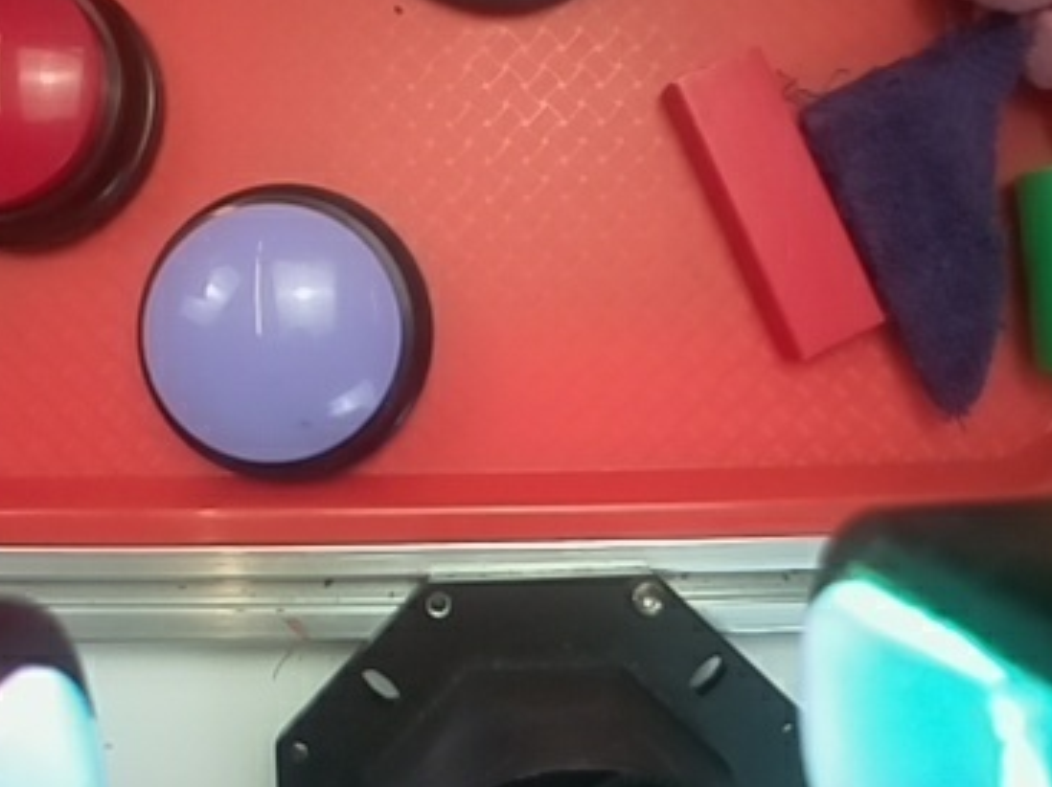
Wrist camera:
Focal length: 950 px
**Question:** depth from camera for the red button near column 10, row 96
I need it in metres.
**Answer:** Roughly 0.255 m

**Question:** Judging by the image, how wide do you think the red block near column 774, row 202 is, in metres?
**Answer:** Roughly 0.032 m

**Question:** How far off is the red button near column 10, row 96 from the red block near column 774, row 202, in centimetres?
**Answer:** Roughly 21.7 cm

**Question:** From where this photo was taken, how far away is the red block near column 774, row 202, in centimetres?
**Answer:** Roughly 27.4 cm

